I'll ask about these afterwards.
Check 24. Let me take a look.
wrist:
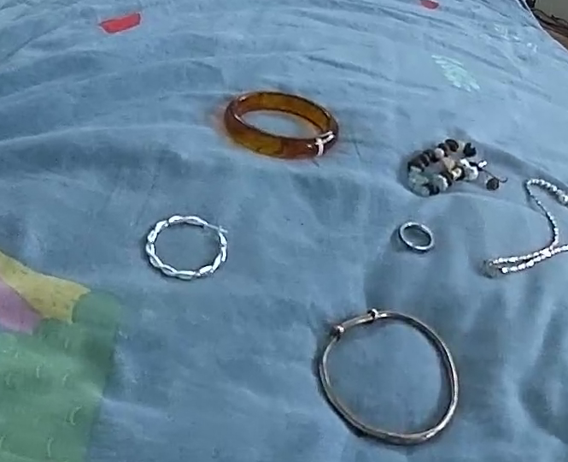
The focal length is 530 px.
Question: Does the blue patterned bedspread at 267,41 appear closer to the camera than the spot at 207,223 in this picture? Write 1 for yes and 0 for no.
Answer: 0

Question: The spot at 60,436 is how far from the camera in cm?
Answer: Approximately 17.5 centimeters.

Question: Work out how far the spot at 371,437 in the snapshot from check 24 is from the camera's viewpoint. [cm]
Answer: Roughly 20.8 centimeters from the viewpoint.

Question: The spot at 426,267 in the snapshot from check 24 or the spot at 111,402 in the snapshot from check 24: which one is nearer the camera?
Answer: The spot at 111,402 in the snapshot from check 24.

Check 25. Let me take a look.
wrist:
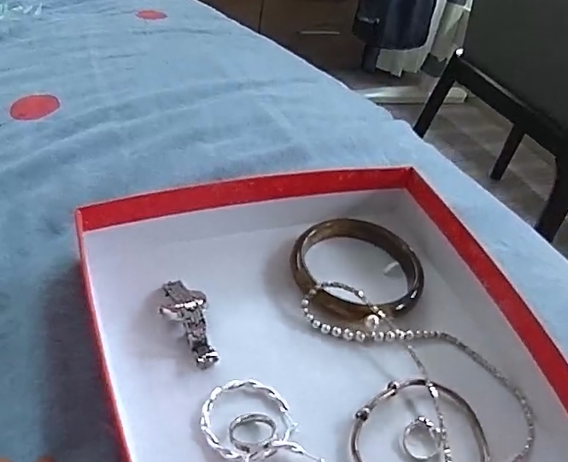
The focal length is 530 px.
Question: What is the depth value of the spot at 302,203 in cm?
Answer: It's roughly 31.1 centimeters from the lens.

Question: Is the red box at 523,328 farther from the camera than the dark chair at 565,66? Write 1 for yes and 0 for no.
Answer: 0

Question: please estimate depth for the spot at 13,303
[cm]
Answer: About 24.2 centimeters from the camera.

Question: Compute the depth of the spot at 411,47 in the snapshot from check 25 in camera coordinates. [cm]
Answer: Depth: 167.6 centimeters.

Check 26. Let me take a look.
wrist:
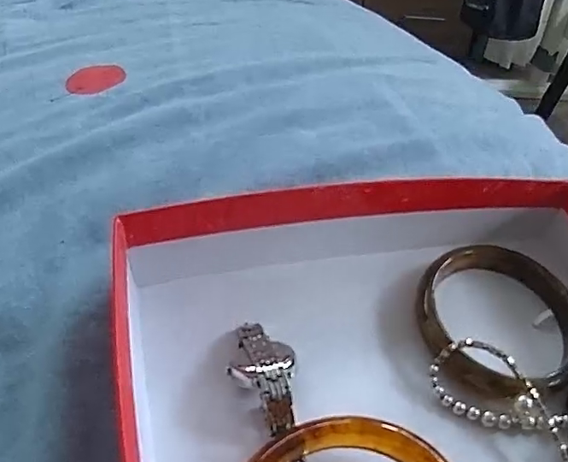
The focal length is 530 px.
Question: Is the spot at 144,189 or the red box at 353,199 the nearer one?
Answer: Pretty sure it's the red box at 353,199.

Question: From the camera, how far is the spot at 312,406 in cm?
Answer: Its depth is about 17.2 centimeters.

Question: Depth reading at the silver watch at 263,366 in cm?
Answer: I'd estimate 17.0 centimeters.

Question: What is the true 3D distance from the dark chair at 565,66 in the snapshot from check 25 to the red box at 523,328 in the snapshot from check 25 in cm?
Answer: It comes to 77.4 centimeters.

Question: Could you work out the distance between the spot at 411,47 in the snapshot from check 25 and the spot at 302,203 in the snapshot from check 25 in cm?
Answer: It comes to 155.5 centimeters.

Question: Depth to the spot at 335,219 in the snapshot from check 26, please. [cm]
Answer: Depth: 20.8 centimeters.

